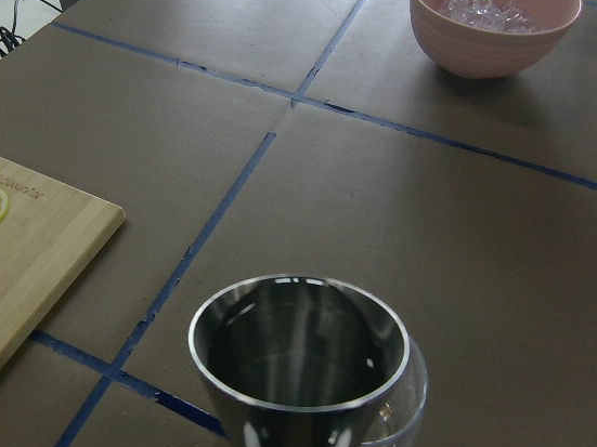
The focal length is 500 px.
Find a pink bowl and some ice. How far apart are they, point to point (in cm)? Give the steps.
Pink bowl: at (470, 52), depth ≈ 57.5 cm
Ice: at (478, 11), depth ≈ 65.3 cm
Offset in the image plane ≈ 9.1 cm
Depth offset = 65.3 - 57.5 = 7.8 cm
Distance = sqrt(offset in the image plane^2 + depth offset^2) = sqrt(9.1^2 + 7.8^2) = 12.0 cm
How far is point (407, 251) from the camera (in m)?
0.486
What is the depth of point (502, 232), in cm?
49.9
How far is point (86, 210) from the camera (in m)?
0.505
